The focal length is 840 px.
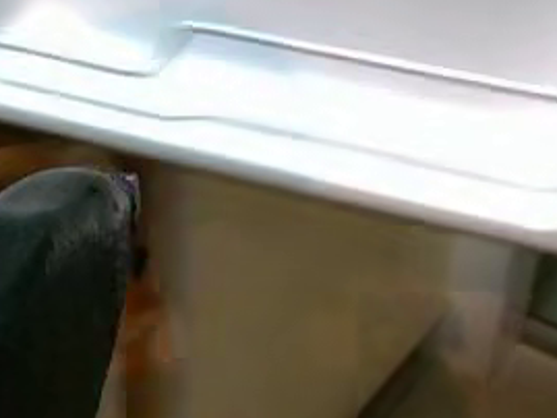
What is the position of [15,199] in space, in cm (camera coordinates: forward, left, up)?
(8.5, 2.5, 0.1)

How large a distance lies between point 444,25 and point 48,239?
0.942ft

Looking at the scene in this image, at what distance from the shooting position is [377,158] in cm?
34.5

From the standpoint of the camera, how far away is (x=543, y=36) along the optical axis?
0.323 metres

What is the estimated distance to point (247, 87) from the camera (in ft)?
1.259

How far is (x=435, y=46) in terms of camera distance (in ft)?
1.131

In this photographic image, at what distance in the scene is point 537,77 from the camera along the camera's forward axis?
0.332 meters

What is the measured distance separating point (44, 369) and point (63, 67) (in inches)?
14.18

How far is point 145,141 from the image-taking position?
0.375m

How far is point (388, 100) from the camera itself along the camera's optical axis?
0.362 meters

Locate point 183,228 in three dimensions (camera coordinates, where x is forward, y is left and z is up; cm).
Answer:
(62.7, 6.8, -1.3)

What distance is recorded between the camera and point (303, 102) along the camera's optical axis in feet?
1.223

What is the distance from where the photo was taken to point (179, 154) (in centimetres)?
36.9

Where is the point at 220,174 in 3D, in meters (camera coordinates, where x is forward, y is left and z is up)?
(0.362, 0.024, 0.015)
